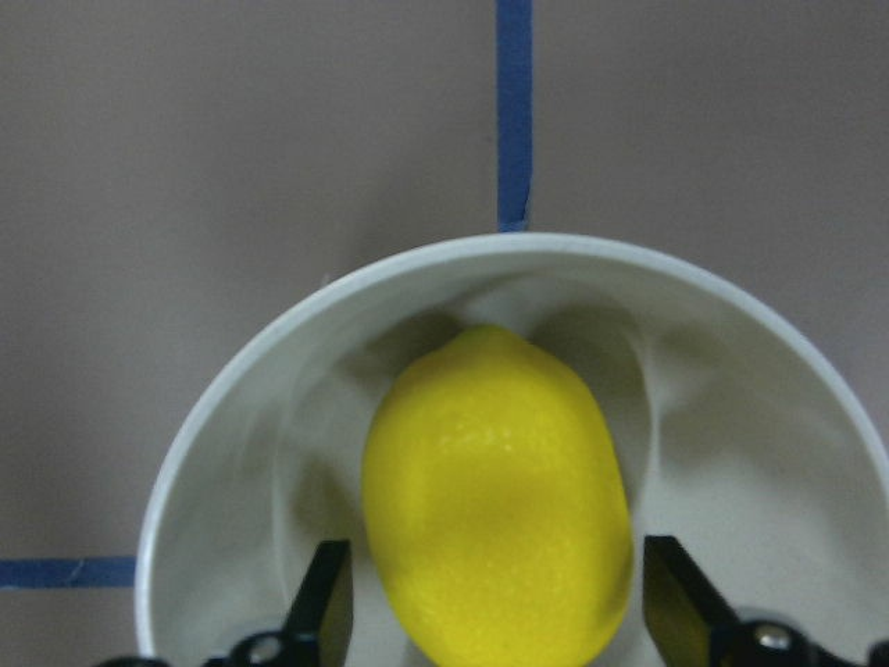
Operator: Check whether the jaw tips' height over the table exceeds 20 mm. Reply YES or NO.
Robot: YES
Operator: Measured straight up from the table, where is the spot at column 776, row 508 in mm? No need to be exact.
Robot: about 22 mm
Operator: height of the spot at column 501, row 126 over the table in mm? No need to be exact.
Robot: about 0 mm
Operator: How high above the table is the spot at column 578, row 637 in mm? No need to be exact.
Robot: about 58 mm
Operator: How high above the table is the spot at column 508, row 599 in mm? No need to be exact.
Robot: about 60 mm
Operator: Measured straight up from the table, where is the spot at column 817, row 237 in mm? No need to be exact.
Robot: about 0 mm
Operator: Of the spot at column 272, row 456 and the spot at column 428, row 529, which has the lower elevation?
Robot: the spot at column 272, row 456
